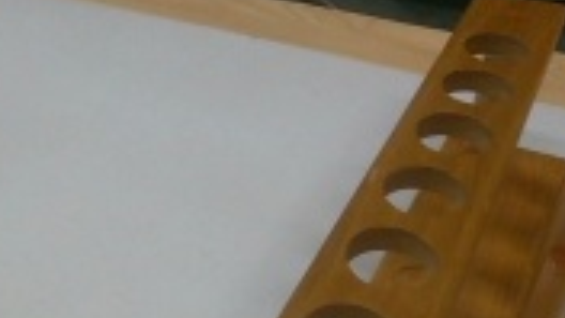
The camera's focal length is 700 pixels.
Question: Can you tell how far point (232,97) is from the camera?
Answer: Approximately 40.1 centimetres.

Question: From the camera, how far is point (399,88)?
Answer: Approximately 41.0 centimetres.

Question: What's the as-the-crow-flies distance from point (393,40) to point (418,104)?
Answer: Approximately 26.9 centimetres.

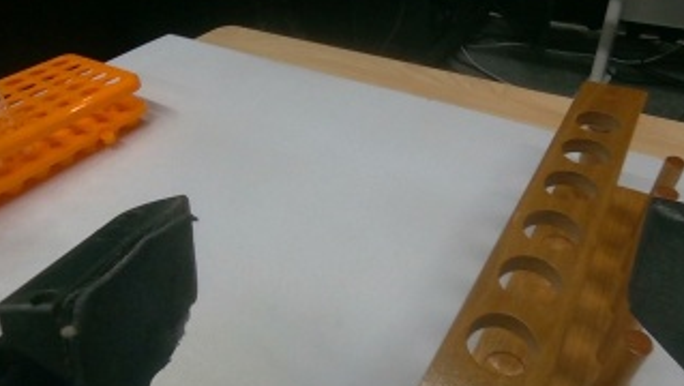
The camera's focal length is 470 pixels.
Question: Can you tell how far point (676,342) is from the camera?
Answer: Approximately 7.5 centimetres.

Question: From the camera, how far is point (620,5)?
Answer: Approximately 139.5 centimetres.

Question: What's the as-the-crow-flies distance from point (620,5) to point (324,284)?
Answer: Approximately 155.2 centimetres.

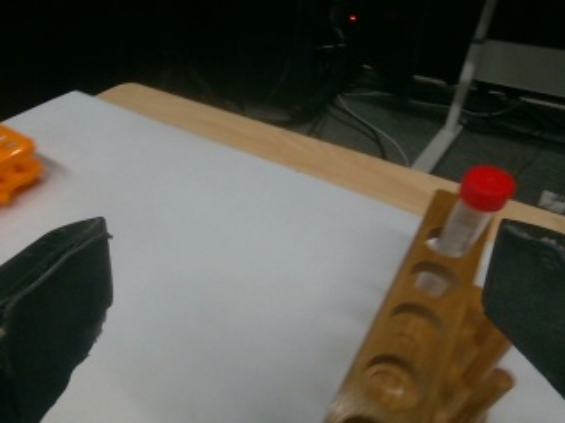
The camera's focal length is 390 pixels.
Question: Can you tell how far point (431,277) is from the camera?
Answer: Approximately 19.8 centimetres.

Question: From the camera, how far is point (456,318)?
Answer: Approximately 17.9 centimetres.

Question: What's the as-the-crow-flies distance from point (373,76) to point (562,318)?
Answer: Approximately 216.7 centimetres.

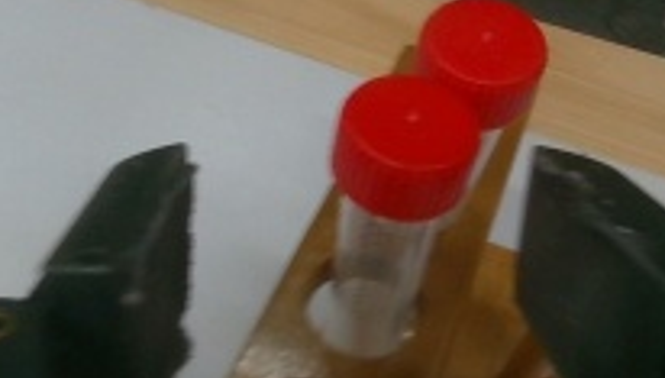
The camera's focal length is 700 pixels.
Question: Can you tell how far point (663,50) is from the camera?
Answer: Approximately 128.8 centimetres.

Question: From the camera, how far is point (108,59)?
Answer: Approximately 29.8 centimetres.

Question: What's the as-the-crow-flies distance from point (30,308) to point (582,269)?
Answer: Approximately 6.1 centimetres.

